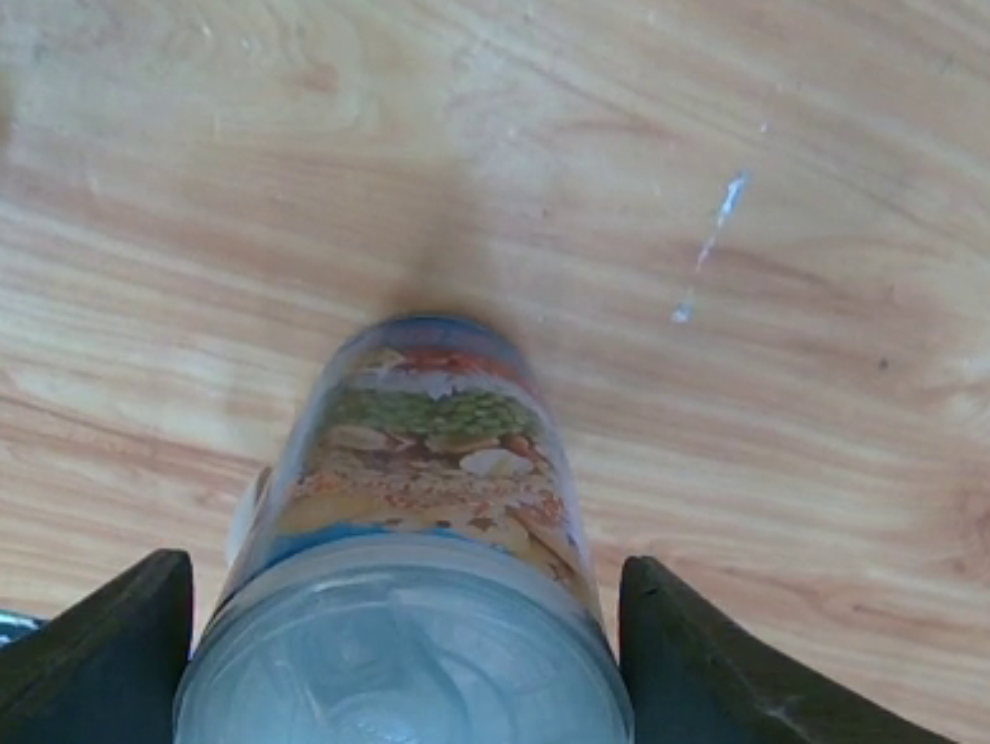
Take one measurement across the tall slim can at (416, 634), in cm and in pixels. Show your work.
Real span ≈ 6.0 cm
Edge pixels: (228, 571), (630, 707)
Span in pixels = √((630 − 228)² + (707 − 571)²) = 424 px
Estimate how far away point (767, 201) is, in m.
0.257
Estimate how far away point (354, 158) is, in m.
0.239
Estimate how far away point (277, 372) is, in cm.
26.3
